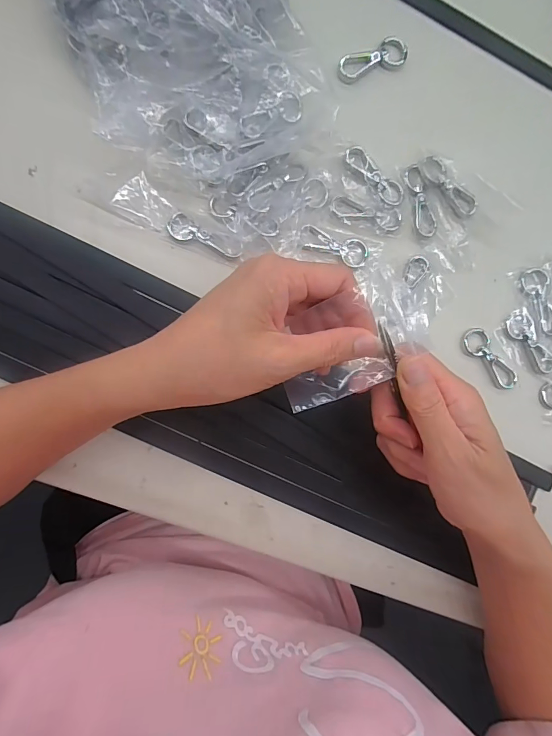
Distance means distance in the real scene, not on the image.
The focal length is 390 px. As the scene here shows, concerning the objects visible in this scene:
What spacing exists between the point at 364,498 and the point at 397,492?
0.025 meters

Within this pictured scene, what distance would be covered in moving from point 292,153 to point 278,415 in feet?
0.642

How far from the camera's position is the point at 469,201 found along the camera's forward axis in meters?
0.315

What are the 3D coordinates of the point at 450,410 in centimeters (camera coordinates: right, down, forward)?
(9.8, 2.4, 22.1)

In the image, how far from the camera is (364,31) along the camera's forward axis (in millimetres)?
299

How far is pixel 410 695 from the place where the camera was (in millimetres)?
238

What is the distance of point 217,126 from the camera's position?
277 millimetres

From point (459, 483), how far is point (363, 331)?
0.316 ft

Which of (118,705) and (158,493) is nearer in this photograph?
(118,705)

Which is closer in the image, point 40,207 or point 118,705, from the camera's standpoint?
point 118,705

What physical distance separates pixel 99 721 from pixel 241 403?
0.184 metres

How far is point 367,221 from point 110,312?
0.666ft

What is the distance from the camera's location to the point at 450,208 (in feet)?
1.036

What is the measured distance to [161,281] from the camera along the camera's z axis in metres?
0.285

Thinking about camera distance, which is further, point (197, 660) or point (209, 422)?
point (209, 422)

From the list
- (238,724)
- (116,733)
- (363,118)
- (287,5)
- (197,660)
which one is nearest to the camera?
(116,733)

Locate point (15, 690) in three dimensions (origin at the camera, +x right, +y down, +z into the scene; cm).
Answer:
(-11.2, 13.9, 16.8)

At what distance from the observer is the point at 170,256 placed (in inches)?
11.33

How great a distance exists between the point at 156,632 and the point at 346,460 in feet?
0.550

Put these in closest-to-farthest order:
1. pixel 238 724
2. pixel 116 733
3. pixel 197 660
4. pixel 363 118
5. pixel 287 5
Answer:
pixel 116 733
pixel 238 724
pixel 197 660
pixel 287 5
pixel 363 118

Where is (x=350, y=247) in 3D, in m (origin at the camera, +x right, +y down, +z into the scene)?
(0.057, -0.093, 0.301)

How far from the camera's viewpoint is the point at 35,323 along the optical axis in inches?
10.70

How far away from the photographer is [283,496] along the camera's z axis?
299 millimetres
